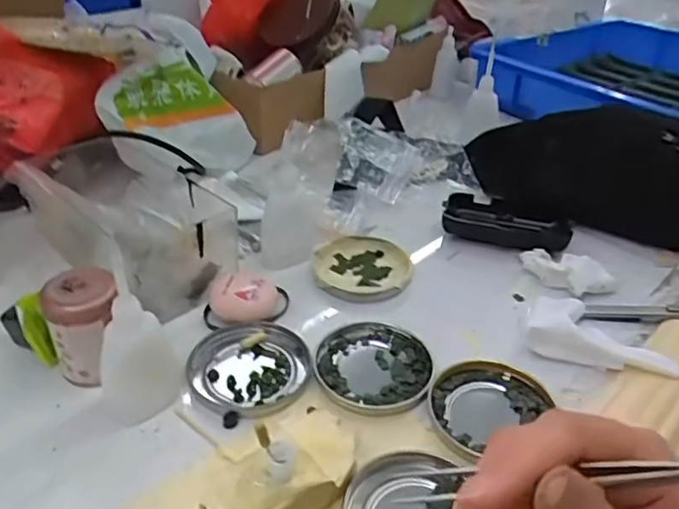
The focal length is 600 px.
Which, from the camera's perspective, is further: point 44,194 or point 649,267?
point 649,267

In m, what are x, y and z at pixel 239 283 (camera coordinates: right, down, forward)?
(-0.073, 0.022, 0.444)

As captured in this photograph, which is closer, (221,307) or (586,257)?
(221,307)

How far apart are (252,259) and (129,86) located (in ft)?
0.632

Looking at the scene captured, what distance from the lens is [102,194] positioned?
557 mm

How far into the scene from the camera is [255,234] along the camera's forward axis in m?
0.529

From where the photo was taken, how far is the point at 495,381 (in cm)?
40.2

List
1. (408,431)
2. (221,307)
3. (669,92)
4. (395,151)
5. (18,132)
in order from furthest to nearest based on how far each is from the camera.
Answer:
(669,92) → (395,151) → (18,132) → (221,307) → (408,431)

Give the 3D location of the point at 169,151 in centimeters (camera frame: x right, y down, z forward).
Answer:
(-15.3, -9.3, 54.2)

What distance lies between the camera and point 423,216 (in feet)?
1.938

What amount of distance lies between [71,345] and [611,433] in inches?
11.96

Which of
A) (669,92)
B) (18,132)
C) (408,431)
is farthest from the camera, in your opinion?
(669,92)

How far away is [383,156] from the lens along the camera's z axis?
0.632 m

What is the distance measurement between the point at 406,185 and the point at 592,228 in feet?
0.594

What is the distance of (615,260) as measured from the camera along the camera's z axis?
518mm

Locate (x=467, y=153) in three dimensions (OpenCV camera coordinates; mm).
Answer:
(137, -108, 646)

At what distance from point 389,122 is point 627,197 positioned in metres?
0.275

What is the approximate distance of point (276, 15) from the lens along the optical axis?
0.764 metres

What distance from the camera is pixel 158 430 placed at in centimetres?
36.3

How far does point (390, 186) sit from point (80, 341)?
337mm

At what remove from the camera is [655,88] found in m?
0.880

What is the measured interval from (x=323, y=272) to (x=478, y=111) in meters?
0.320
